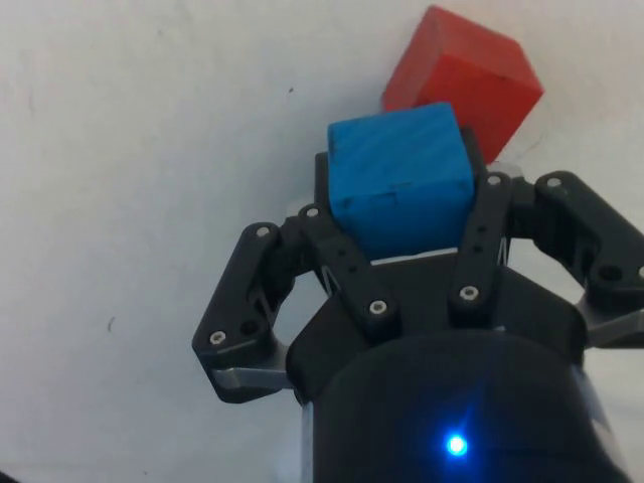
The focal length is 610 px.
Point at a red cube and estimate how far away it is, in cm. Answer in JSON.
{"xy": [465, 76], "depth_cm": 25.2}
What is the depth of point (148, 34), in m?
0.292
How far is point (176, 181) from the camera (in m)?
0.350
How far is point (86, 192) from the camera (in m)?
0.356
